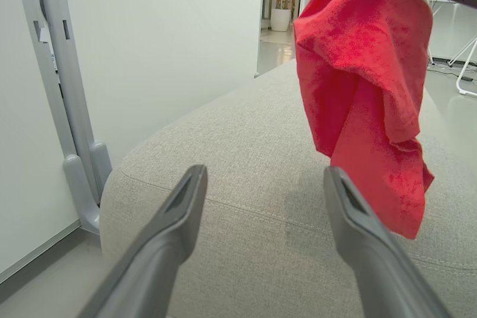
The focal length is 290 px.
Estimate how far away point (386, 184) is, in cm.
23.2
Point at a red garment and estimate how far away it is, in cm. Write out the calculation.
Location: (364, 23)
Endpoints: (302, 92), (422, 96)
Apparent span = √((422 − 302)² + (96 − 92)²) = 120 px
Real span ≈ 9.1 cm
Distance = focal length × real span ÷ apparent span = 290 × 9.1 ÷ 120 = 22.0 cm
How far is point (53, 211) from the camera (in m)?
0.606
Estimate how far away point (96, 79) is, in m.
0.638
